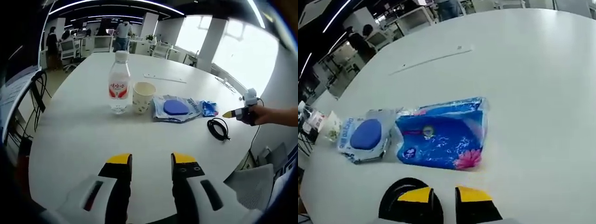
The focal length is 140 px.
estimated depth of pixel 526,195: 113 mm
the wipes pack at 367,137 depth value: 215 mm
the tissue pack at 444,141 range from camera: 170 mm
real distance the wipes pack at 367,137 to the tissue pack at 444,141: 146 mm
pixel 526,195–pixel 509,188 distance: 24 mm
